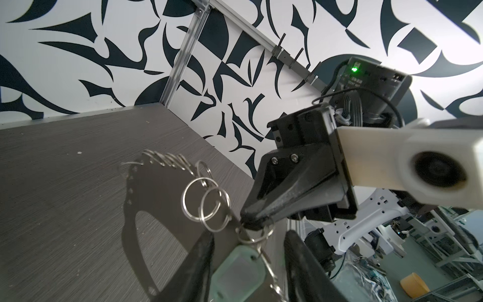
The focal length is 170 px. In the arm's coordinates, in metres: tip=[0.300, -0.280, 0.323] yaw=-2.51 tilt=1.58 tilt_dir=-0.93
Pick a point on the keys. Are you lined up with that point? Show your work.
Keys: pixel (239, 272)
Going straight down, the gripper lands at: (241, 247)
Offset right in the picture ≈ 0.006 m
Offset up in the picture ≈ -0.006 m
Picture right, in the arm's axes = (cos(yaw), sin(yaw)) = (cos(-2.51), sin(-2.51)) = (-0.807, -0.590)
Picture up, in the arm's axes = (-sin(yaw), cos(yaw)) = (0.590, -0.807)
Move = offset right × picture right + offset up × picture up = 0.006 × (-0.807, -0.590) + (-0.006) × (0.590, -0.807) = (-0.008, 0.001) m
Target = tip + move = (0.300, -0.280) + (-0.008, 0.001) = (0.292, -0.279) m
Length of the move = √((-0.008)² + 0.001²) = 0.008 m
Lined up (within 0.02 m)? 0.008 < 0.02, so yes
